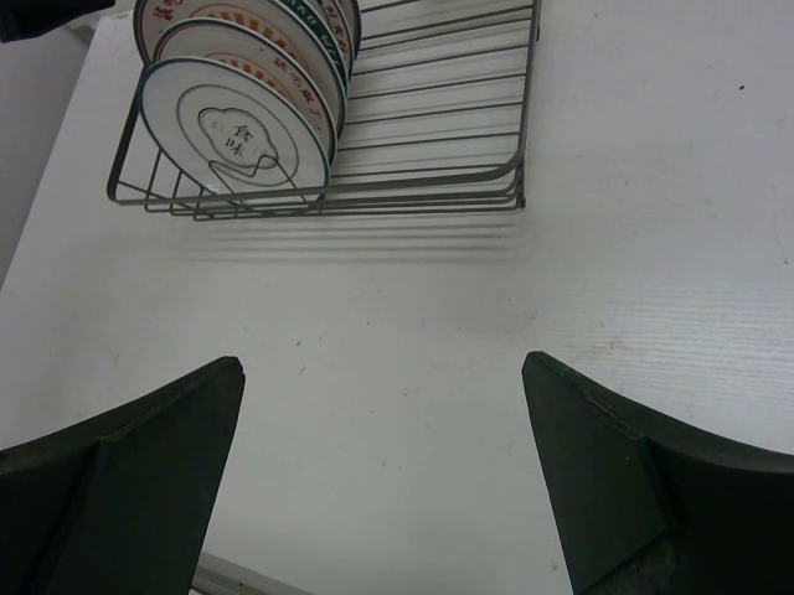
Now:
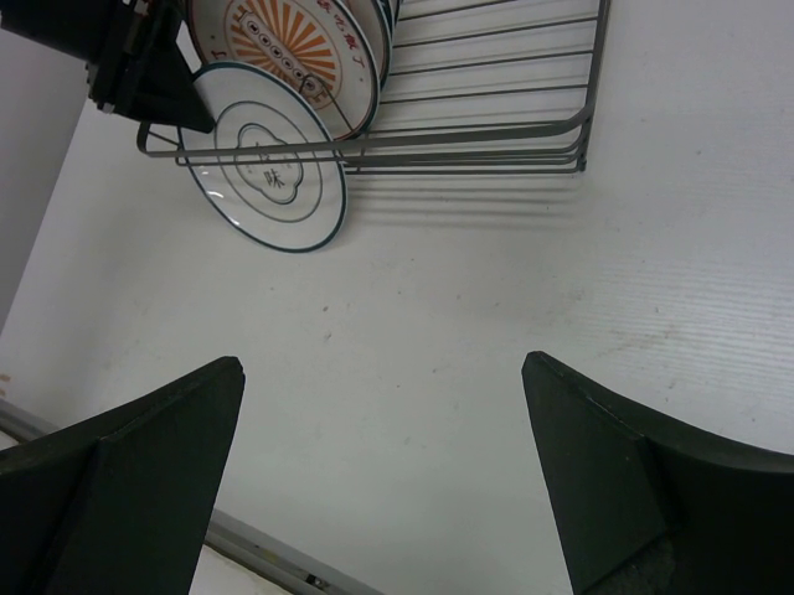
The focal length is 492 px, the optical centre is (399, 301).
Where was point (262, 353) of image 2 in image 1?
hidden
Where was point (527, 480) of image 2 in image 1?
[499, 491]
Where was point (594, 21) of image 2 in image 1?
[523, 76]
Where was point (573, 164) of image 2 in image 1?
[513, 202]
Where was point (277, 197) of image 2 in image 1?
[245, 242]
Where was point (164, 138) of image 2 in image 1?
[133, 186]
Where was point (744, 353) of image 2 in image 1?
[679, 357]
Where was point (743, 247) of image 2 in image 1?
[669, 263]
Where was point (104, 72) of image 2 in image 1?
moved
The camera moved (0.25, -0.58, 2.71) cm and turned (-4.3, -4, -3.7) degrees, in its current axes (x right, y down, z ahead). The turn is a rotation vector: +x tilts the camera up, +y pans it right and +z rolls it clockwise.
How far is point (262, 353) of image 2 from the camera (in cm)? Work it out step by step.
Match in image 1: hidden, so can't triangulate
Depth ≈ 47.5 cm
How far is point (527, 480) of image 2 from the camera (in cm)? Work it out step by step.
Match in image 1: (499, 491)
Lens distortion: small
Without the rotation = (499, 491) rotated by (4.3, 4, 3.7) degrees = (521, 459)
Parallax in y = 459 - 480 = -21 px
Pixels from centre = 459 - 301 = 158 px
Depth = (focal length * move down - pixels from centre * move ahead) / parallax = (492 * (-0.58) - 158 * 2.71) / (-21) = (-285.36 - 428.18) / (-21) = -713.54 / (-21) = 34.0 cm
